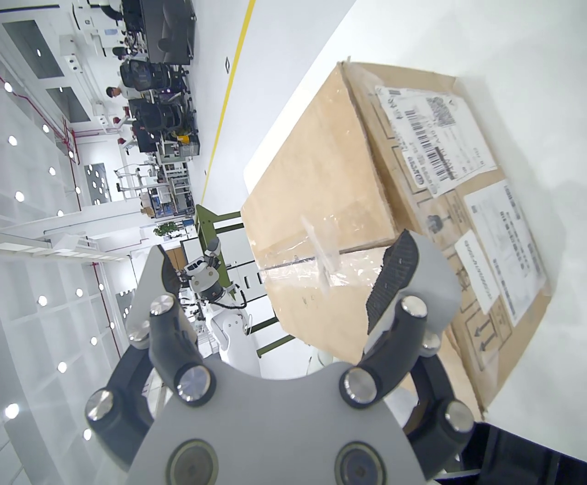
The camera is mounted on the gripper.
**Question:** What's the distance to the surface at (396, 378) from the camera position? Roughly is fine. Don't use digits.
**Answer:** Fifty-seven millimetres.

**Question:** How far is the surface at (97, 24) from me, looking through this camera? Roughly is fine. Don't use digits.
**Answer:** Two thousand one hundred seventy-four millimetres.

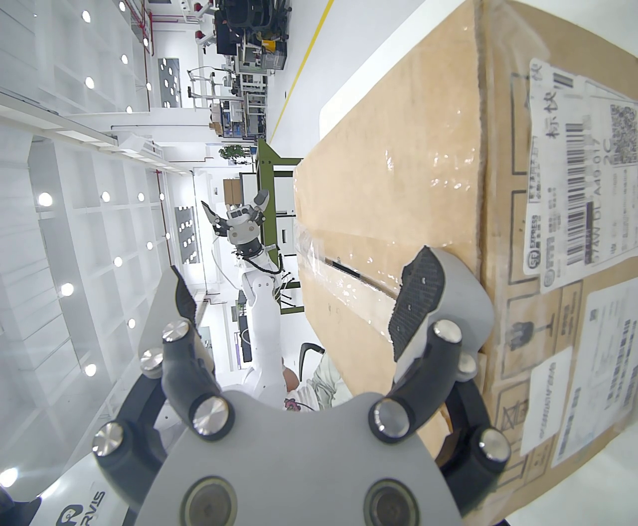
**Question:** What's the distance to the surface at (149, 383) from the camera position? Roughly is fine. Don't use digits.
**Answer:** Seventy-two millimetres.

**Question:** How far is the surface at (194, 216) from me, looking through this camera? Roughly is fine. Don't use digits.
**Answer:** Six thousand two hundred twelve millimetres.

